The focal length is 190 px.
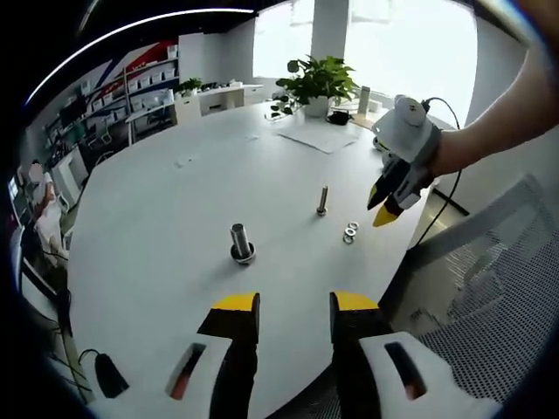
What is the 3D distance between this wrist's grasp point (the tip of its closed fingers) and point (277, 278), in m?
0.137

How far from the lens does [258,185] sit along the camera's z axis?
412 mm

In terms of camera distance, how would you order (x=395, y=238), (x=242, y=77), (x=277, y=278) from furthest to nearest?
(x=242, y=77), (x=395, y=238), (x=277, y=278)

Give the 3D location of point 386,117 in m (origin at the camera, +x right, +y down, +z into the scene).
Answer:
(0.119, -0.119, 0.188)

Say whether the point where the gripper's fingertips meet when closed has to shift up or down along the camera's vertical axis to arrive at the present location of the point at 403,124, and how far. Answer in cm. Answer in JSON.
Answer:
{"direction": "up", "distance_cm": 14.9}

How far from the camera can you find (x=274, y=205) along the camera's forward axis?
14.35 inches

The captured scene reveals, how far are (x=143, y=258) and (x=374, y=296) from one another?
1.281ft

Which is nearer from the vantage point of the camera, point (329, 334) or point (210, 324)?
point (210, 324)

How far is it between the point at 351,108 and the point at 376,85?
1.821 m

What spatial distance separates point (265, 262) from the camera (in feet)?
0.889

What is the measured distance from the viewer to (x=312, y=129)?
0.729m

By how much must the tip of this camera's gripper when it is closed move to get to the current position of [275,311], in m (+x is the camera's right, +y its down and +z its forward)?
(-0.018, 0.078, 0.092)

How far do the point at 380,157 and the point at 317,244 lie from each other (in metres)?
0.461

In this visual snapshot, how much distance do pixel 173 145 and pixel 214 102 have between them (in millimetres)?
4635

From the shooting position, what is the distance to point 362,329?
6.9 cm

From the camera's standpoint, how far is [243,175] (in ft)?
1.447

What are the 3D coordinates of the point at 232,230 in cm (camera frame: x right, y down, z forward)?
(-7.4, 2.4, 22.6)

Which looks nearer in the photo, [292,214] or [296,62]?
[292,214]

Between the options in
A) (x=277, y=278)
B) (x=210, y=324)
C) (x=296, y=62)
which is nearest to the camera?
(x=210, y=324)

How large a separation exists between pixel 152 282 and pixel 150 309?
48 mm

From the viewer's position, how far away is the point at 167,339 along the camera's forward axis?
162 millimetres

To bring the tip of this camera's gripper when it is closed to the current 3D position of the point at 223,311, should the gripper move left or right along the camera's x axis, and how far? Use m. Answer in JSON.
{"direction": "left", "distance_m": 0.033}

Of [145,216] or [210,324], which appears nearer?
[210,324]

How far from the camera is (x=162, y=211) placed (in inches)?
13.23

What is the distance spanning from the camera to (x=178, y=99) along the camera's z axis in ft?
6.994

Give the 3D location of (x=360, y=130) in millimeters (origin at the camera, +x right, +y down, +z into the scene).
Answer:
(334, -396, 792)

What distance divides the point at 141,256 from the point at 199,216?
0.146 m
